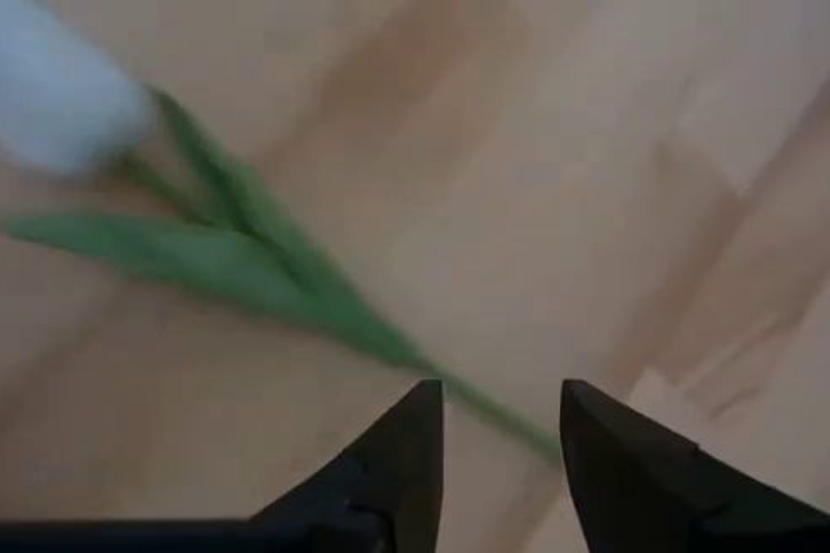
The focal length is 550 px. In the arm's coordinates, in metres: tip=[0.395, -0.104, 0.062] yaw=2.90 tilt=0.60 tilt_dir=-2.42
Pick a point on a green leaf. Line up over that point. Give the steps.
Green leaf: pixel (210, 260)
Going straight down, the gripper lands at: (414, 396)
Error right in the picture: about -0.060 m
Error up in the picture: about 0.037 m
Picture right, in the arm's axes = (cos(yaw), sin(yaw)) = (cos(2.90), sin(2.90)) = (-0.971, 0.239)
Picture up, in the arm's axes = (-sin(yaw), cos(yaw)) = (-0.239, -0.971)
Move = error right * picture right + error up * picture up = -0.060 * (-0.971, 0.239) + 0.037 * (-0.239, -0.971) = (0.049, -0.050) m
New position = tip + move = (0.395, -0.104) + (0.049, -0.050) = (0.444, -0.154) m
Length of the move = sqrt(0.049^2 + (-0.050)^2) = 0.070 m
Lined up before the move (within 0.02 m)? 0.070 >= 0.02, so no
